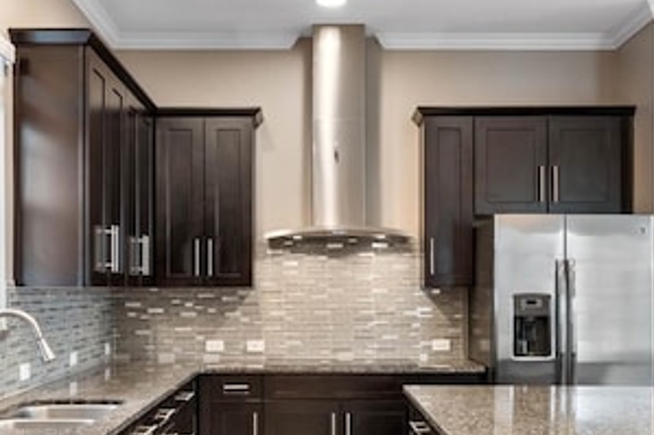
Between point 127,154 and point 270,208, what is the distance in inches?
51.1

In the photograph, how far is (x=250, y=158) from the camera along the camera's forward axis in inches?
186

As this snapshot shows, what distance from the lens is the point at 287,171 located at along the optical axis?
498 cm

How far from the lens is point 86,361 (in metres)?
4.20

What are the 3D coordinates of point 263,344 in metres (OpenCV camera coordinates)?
(-0.43, 0.86, 4.87)

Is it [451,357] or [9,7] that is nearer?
[9,7]

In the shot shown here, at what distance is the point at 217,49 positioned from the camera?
5018 millimetres

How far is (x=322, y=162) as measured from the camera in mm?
4753

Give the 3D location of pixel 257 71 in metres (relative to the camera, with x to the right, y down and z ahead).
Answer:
(-0.47, -0.97, 5.02)

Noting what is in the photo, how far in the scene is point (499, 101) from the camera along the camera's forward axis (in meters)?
5.02

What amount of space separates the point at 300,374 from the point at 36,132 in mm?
2080

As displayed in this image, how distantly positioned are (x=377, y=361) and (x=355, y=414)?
0.57 metres

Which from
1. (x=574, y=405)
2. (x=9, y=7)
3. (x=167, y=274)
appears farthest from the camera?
(x=167, y=274)

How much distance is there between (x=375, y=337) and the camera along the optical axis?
4.86 meters

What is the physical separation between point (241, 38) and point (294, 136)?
0.73 metres

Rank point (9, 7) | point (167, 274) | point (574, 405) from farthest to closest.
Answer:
point (167, 274) > point (9, 7) > point (574, 405)

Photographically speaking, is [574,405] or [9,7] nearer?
[574,405]

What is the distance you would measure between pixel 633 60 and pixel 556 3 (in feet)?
2.30

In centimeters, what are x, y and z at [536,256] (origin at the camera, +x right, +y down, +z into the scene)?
(119, 23, 417)

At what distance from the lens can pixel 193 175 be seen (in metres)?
4.70

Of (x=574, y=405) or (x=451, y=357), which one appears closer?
(x=574, y=405)

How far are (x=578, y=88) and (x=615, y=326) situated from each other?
5.66 feet

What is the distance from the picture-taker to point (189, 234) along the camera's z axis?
15.3 feet
